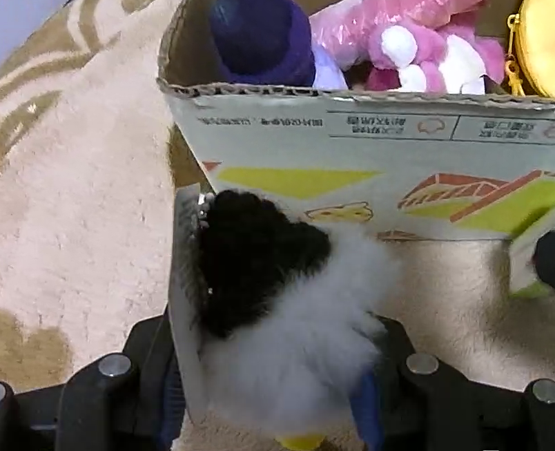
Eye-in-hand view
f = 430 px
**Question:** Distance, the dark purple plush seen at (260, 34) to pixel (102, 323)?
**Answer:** 6.1 inches

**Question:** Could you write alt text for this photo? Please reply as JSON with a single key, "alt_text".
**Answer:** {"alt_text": "Gripper around a fluffy black-and-white item beside an open cardboard box of colorful soft items on a beige patterned surface"}

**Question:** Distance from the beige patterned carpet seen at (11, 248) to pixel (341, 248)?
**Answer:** 8.4 inches

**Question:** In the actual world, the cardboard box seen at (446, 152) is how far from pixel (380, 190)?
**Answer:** 1.3 inches

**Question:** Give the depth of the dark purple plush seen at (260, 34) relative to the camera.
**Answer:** 4.8 inches

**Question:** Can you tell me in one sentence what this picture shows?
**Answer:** A gripper is around a fluffy black-and-white item with a flat pale piece along one side, in front of an open printed cardboard box holding pink and purple soft items, all on a beige patterned fabric surface.

